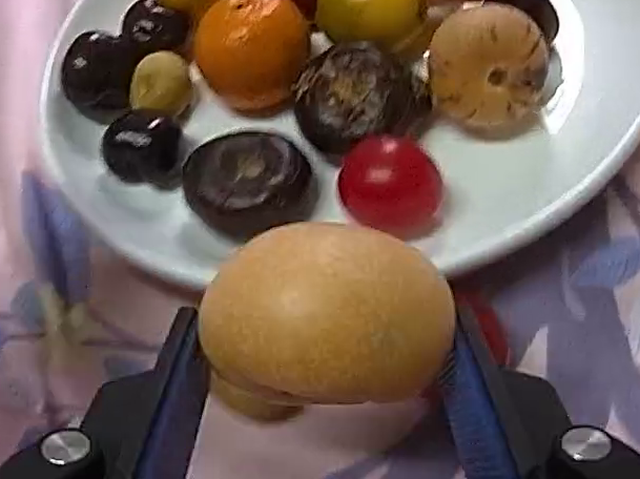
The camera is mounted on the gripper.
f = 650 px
Someone wants to drag the pale tan ribbed fruit @ (488, 65) to the tan-orange pear @ (328, 309). Do they drag it right or left in the picture?
Answer: left
Relative to where the tan-orange pear @ (328, 309) is, is the pale tan ribbed fruit @ (488, 65) closer to the lens or farther from it?
Answer: farther
Starting at the pale tan ribbed fruit @ (488, 65) in the picture, would you move down or up to reach the tan-orange pear @ (328, 309)?
Answer: down
Is the tan-orange pear @ (328, 309) narrow enough for a parallel gripper with a 5 centimetres stroke?
Answer: yes
Is the pale tan ribbed fruit @ (488, 65) less wide than 9 centimetres?
Answer: yes
